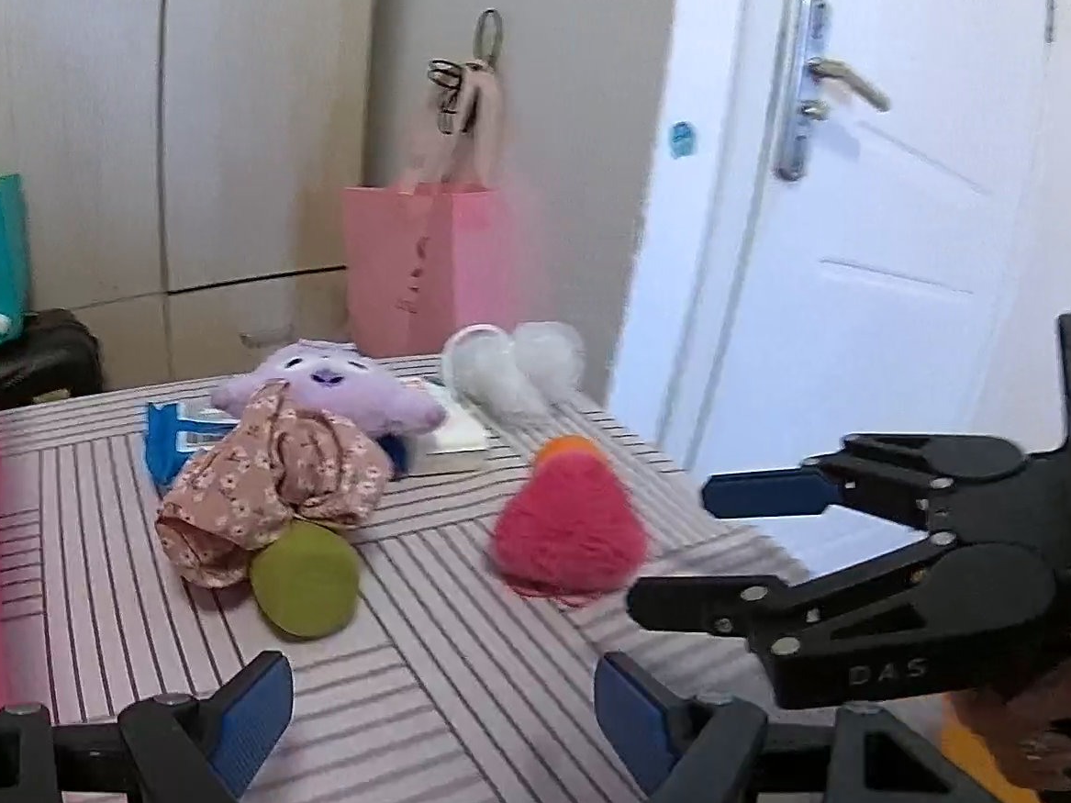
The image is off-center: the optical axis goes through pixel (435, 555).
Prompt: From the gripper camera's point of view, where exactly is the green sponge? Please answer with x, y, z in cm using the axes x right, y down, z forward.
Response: (-4.4, 2.4, 23.4)

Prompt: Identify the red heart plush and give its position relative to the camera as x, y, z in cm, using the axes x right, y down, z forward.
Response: (5.4, 1.1, 26.7)

